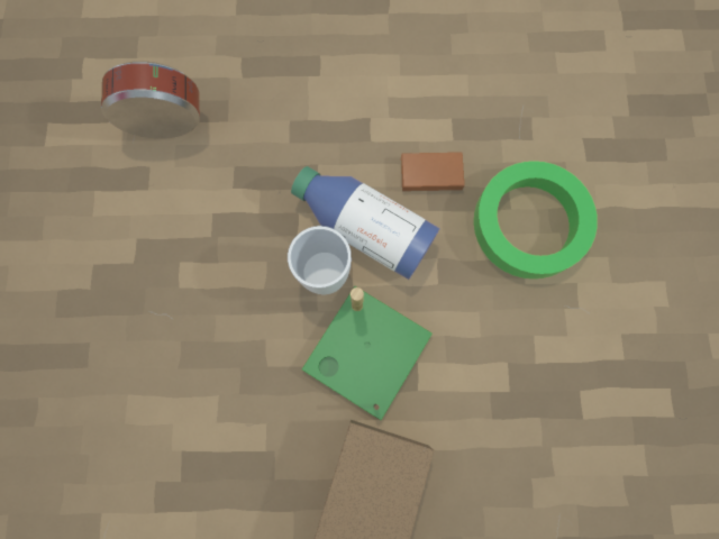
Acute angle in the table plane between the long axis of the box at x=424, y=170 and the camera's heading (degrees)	89
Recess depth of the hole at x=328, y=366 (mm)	7
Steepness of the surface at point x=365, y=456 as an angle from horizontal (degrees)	0
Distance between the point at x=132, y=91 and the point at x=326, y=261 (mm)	222
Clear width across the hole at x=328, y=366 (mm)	18
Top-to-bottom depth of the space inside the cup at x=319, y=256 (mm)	62
